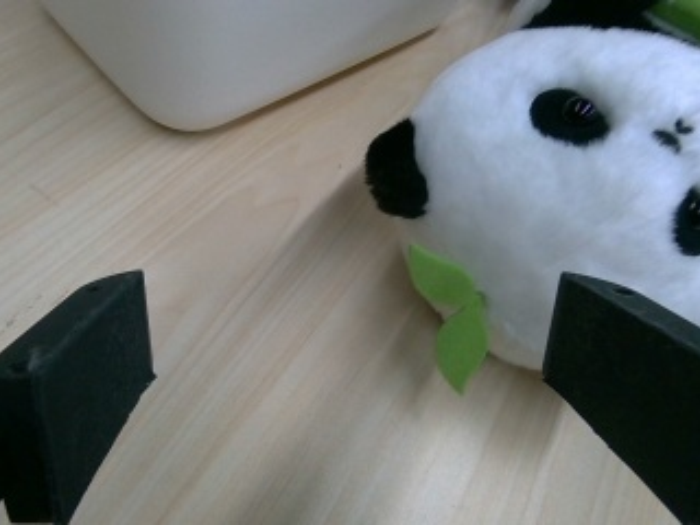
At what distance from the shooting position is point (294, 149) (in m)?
0.25

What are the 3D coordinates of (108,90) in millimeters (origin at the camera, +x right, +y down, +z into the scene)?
(-133, -95, 247)

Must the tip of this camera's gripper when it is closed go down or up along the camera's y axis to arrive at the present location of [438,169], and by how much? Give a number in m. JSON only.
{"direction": "up", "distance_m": 0.038}

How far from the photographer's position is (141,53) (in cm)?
20.7

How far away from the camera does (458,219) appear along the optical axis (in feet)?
0.53

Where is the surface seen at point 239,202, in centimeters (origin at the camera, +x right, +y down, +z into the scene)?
(-5.4, -2.9, 22.8)

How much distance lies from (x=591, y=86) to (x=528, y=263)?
0.198 feet

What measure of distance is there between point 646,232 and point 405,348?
9.9 cm

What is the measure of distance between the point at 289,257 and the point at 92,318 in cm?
14.7

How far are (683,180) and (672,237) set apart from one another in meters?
0.02

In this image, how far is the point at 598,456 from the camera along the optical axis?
0.656 ft

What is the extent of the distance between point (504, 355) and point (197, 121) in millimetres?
179

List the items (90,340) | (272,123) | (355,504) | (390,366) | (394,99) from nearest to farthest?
(90,340) → (355,504) → (390,366) → (272,123) → (394,99)

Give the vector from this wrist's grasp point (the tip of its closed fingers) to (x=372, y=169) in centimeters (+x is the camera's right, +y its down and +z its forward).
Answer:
(0.8, -4.0, 6.1)

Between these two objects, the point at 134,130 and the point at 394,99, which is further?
the point at 394,99

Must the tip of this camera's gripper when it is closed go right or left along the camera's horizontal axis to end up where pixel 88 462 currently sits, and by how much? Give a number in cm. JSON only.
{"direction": "left", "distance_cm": 4.0}

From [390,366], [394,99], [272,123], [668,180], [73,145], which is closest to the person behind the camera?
[668,180]

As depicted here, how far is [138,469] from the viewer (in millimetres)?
158

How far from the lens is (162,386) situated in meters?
0.17

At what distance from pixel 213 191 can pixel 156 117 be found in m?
0.05

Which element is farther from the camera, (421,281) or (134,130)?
(134,130)

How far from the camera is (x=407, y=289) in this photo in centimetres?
22.3

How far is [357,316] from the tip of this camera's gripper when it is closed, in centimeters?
9.8

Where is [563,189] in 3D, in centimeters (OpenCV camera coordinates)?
(6.2, -2.1, 14.4)

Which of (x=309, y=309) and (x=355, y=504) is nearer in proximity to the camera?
(x=355, y=504)

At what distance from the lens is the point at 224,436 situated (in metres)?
0.17

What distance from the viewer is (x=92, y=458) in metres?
0.07
